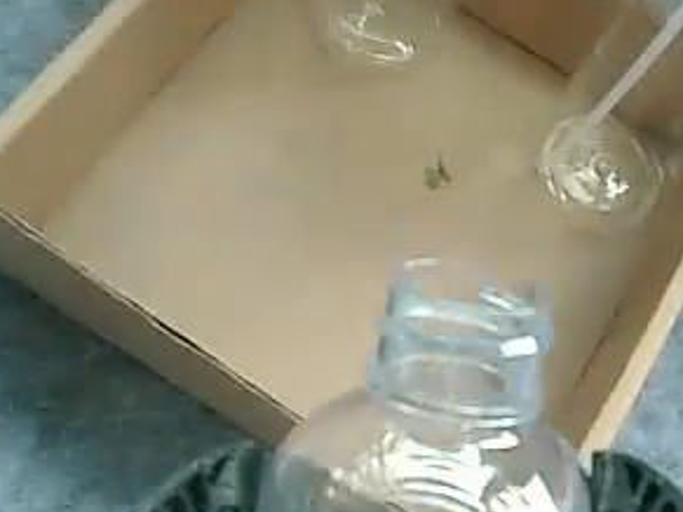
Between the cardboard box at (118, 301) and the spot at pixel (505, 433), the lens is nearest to the spot at pixel (505, 433).
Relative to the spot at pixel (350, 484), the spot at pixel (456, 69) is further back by 21cm.
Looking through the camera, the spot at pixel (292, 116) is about 30cm away.
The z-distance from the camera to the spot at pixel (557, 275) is 29cm.
